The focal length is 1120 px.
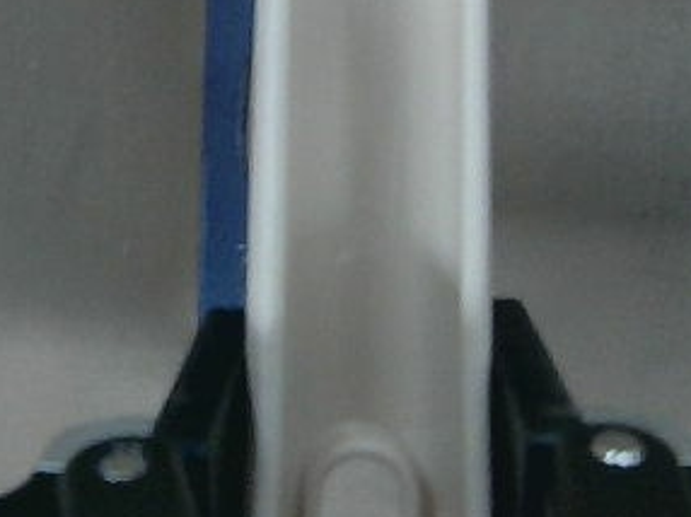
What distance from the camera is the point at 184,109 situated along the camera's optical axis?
224 millimetres

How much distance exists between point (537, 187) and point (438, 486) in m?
0.10

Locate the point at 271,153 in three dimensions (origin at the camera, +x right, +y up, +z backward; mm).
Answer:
(-10, 14, -147)

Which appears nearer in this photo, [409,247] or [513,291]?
[409,247]

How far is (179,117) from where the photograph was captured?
0.22m

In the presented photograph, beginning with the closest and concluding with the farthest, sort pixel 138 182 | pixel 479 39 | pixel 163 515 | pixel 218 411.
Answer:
pixel 163 515 → pixel 218 411 → pixel 479 39 → pixel 138 182

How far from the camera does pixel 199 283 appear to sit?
22.7 centimetres

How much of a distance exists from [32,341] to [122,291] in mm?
21

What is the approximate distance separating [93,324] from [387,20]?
4.04 inches

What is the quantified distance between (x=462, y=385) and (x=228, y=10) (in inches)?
4.38

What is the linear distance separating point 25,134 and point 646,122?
127mm

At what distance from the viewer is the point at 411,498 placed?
0.15m

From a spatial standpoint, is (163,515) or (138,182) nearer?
(163,515)

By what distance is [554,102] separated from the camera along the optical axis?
0.23m

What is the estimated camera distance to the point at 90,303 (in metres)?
0.23

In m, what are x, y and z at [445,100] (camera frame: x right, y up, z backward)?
(0.014, 0.021, -0.151)

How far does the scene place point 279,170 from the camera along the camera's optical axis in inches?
5.79

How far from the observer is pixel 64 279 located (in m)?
0.23

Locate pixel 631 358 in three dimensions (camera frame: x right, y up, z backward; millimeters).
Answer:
(58, -20, -236)

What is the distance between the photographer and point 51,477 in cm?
11.0

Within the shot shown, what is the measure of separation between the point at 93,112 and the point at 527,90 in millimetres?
89

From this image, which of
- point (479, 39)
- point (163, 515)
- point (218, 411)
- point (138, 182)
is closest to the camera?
point (163, 515)

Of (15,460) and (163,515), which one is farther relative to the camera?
(15,460)
